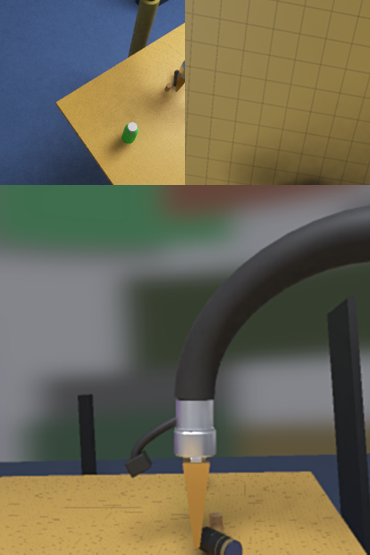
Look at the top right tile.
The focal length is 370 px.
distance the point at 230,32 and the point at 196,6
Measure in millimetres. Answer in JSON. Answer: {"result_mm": 13}
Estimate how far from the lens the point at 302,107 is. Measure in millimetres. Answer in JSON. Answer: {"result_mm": 126}
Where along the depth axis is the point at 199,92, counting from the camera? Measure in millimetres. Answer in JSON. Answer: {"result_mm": 126}
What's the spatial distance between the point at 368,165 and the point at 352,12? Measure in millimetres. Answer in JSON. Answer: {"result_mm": 54}
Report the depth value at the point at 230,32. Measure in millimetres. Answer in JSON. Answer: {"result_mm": 119}
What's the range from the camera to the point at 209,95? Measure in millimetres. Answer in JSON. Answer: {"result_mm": 126}
